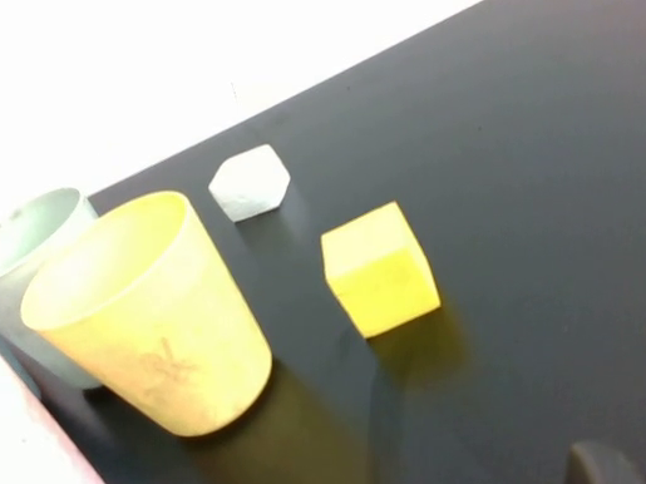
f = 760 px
In this image, is the yellow cup narrower than 15 centimeters? Answer yes or no. Yes
Give the true size of the yellow cup along its longest axis. Reply in plain English. Approximately 11.0 centimeters.
What is the depth value of the yellow cup? Reply in plain English. About 28.6 centimeters from the camera.
